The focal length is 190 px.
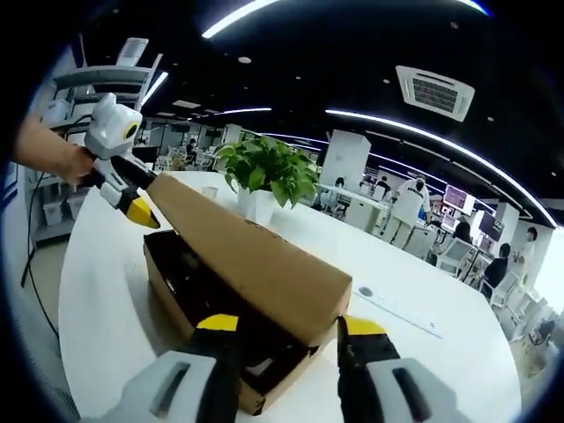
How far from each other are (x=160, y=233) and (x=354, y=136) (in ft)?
19.792

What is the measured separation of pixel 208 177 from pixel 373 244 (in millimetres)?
1247

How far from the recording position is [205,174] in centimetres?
140.6

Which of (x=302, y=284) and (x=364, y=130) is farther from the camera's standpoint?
(x=364, y=130)

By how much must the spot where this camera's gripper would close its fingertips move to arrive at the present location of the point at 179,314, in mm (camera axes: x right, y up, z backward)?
(-140, -45, -44)

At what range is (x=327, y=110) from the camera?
3.843m

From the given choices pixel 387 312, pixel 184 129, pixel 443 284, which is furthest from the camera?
pixel 184 129

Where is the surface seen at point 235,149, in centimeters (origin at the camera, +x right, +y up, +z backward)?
(-18.7, 27.2, -58.3)

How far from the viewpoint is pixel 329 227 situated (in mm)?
860

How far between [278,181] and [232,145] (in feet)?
0.697

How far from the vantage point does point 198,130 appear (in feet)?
18.189

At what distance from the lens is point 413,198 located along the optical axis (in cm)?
219.7

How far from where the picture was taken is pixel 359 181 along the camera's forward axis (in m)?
5.270

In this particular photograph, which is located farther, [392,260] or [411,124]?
[411,124]

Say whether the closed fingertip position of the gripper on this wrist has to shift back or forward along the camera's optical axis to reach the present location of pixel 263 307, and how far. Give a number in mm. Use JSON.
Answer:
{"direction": "back", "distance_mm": 35}

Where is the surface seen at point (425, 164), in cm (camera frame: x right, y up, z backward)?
(450.6, 212.0, -471.1)

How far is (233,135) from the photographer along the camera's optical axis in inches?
222.45

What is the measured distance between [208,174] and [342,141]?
16.238 feet

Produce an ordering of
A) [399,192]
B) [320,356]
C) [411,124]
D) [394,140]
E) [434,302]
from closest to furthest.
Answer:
[320,356] < [434,302] < [399,192] < [411,124] < [394,140]

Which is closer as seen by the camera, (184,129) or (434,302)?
(434,302)

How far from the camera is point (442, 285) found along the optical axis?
0.549m

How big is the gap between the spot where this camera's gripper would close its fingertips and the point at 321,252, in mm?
458

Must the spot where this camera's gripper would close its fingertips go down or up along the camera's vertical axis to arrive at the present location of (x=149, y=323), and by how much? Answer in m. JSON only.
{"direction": "down", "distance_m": 0.083}

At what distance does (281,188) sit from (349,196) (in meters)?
2.751

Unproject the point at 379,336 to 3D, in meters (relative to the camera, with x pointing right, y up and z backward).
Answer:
(0.046, -0.056, -0.076)

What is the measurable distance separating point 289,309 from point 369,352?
0.047m

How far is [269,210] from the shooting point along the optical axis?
67.8 cm
